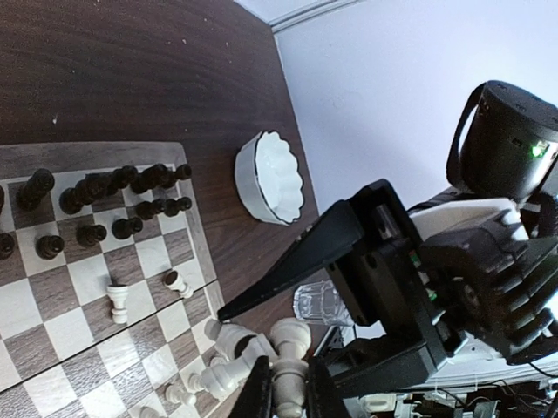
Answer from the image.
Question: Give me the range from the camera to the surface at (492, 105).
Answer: 11.8 centimetres

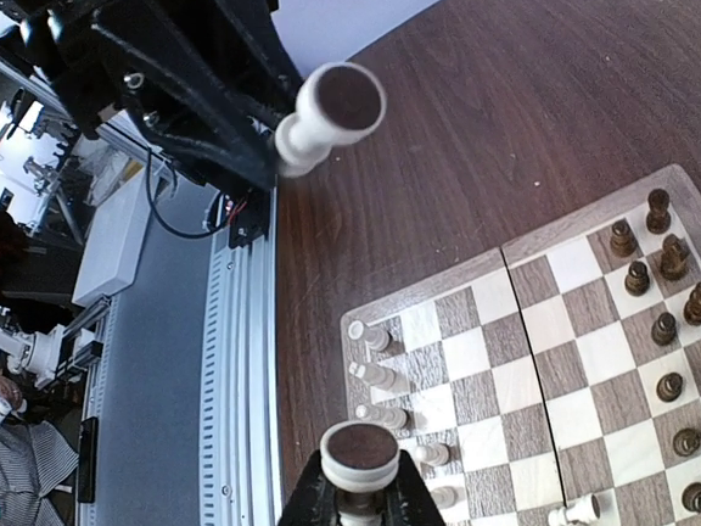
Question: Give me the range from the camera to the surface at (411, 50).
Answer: 48.5 centimetres

